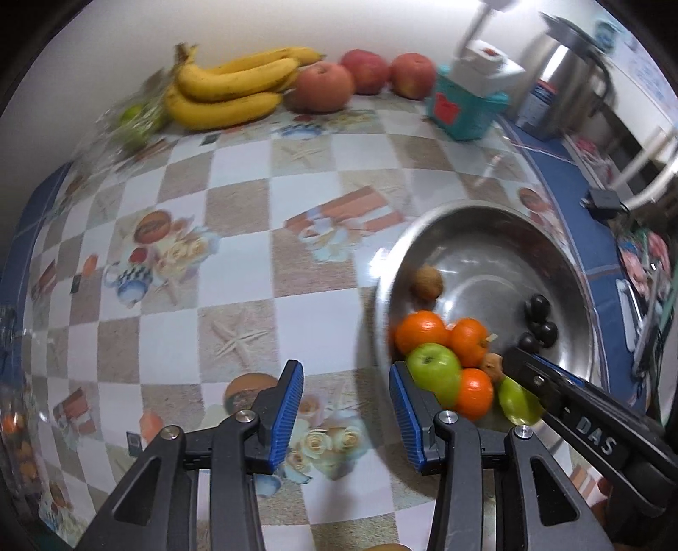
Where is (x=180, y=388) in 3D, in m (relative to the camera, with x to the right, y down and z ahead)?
(-0.128, 0.071, 0.167)

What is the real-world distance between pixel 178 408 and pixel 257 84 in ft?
1.121

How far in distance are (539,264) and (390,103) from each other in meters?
0.282

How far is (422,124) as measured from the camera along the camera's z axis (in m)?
0.270

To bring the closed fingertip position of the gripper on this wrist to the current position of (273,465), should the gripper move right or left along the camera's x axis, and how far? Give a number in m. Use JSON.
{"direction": "left", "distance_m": 0.018}

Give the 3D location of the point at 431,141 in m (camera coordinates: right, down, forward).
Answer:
(0.106, -0.188, 0.259)

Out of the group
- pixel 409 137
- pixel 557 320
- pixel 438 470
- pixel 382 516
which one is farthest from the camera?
pixel 409 137

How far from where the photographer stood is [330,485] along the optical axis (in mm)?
154

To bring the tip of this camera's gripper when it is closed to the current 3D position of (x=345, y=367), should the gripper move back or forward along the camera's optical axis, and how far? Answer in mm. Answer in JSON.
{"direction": "forward", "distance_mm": 51}

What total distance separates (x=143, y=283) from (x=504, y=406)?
1.073ft

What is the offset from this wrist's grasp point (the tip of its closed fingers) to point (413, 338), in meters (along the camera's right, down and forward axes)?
(0.045, -0.009, 0.031)

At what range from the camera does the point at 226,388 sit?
171mm

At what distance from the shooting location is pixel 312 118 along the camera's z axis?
0.845 feet

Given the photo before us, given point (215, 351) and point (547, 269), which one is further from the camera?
point (547, 269)

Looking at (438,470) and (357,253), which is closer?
(438,470)

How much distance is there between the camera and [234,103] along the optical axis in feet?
0.739

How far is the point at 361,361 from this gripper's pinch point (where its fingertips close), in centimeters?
5.6

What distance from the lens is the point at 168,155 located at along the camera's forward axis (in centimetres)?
23.3

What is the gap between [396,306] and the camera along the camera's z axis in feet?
0.580

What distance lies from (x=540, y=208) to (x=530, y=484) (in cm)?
32.9

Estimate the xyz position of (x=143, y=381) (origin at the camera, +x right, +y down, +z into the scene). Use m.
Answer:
(-0.169, 0.070, 0.164)

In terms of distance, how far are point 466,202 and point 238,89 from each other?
280 millimetres

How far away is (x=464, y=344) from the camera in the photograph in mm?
162

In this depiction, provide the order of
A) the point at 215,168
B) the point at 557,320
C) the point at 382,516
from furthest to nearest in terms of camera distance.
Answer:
the point at 215,168
the point at 557,320
the point at 382,516

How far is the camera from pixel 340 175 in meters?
0.231

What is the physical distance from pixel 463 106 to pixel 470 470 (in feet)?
1.089

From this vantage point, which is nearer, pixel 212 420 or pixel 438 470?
pixel 438 470
